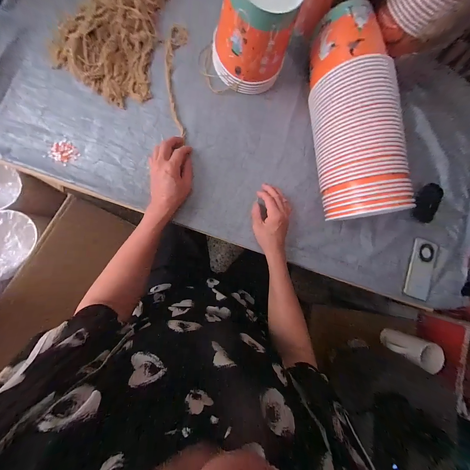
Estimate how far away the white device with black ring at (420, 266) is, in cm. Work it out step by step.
Edge pixels: (427, 240), (414, 298)
Actual span ≈ 16.6 cm
Span in pixels = √((427 - 414)² + (298 - 240)²) = 59 px
Focal length ≈ 200 px
Distance from the camera = focal length × actual span / span in pixels = 200 × 16.6 / 59 = 56.3 cm
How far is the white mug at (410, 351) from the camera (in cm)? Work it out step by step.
Edge pixels: (383, 329), (444, 365)
Actual span ≈ 23.0 cm
Span in pixels = √((444 - 383)² + (365 - 329)²) = 71 px
Distance from the camera = focal length × actual span / span in pixels = 200 × 23.0 / 71 = 64.8 cm
